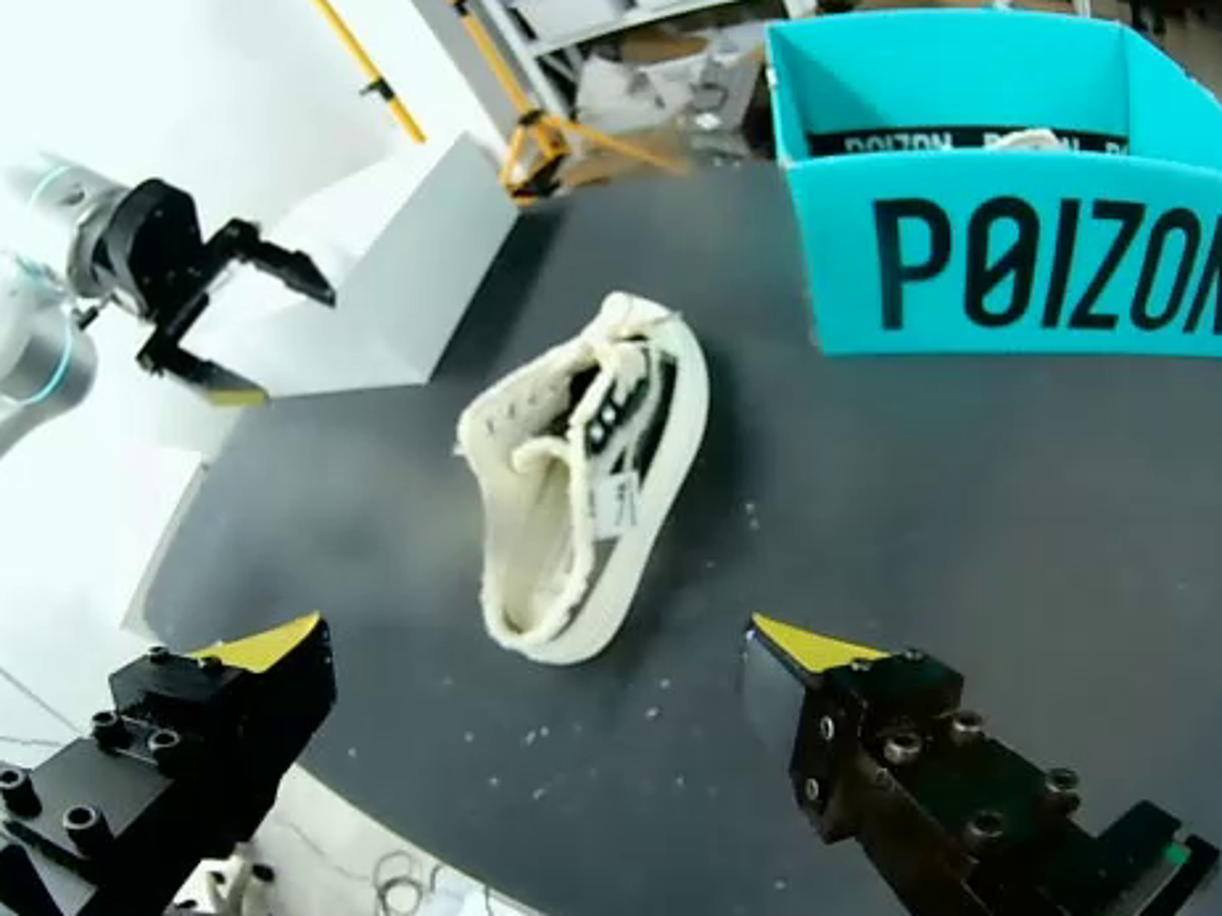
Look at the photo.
Want the teal shoebox farther from the image centre? Push it from which side, right or left? left
If the shoe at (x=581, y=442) were nudged slightly rightward in the image, would it get farther sideways from the teal shoebox? no
Ranked by vertical place in the image, with rank 1 nearest the top edge, which of the teal shoebox or the shoe has the lower-numbered rank? the teal shoebox
